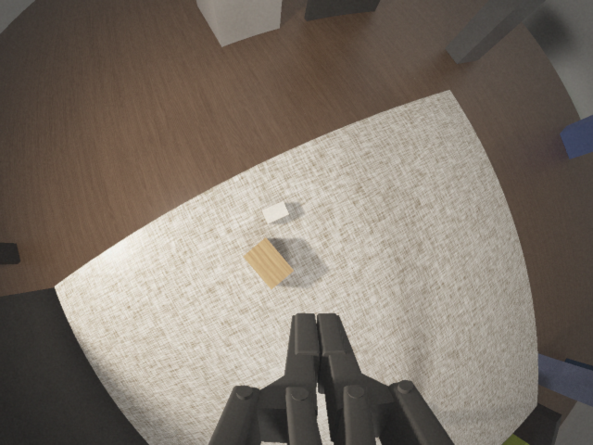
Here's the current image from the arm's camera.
The straight-line distance between the point at (238,382) and the block at (268,263) is 236 mm.
Looking at the point at (106,227) and the block at (268,263), the one further back is the point at (106,227).
From the viewpoint of this photo, the point at (114,133) is 1059 mm away.
Seen from the camera, the point at (238,382) lies at a depth of 383 mm.
